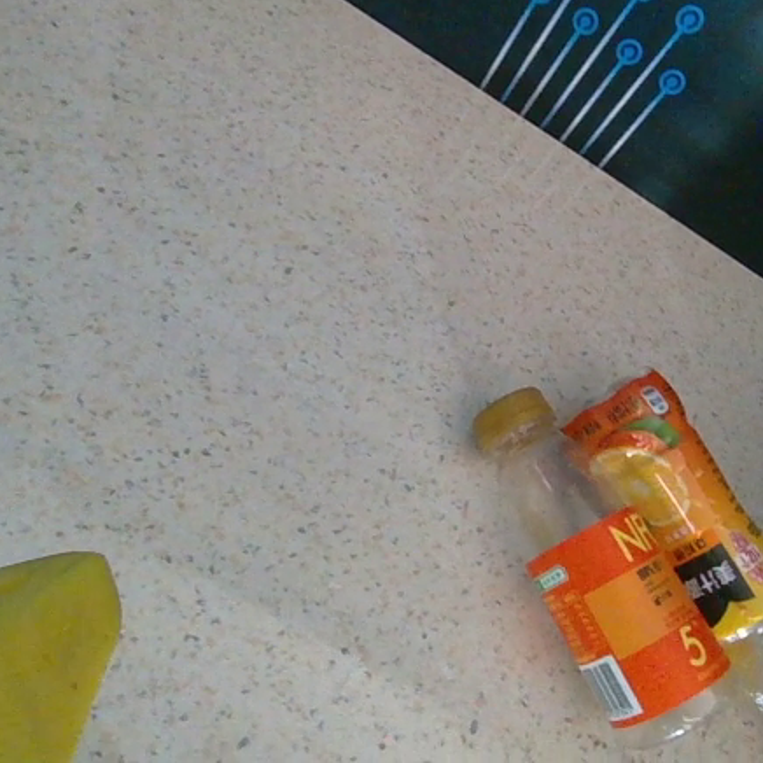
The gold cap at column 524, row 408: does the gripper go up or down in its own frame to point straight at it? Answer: down
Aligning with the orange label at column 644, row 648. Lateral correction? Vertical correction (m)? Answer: 0.079 right / 0.163 down
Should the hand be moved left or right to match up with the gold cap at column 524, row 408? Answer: right
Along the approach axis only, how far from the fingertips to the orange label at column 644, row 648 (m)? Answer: 0.122
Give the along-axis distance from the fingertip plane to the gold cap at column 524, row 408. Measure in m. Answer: 0.210
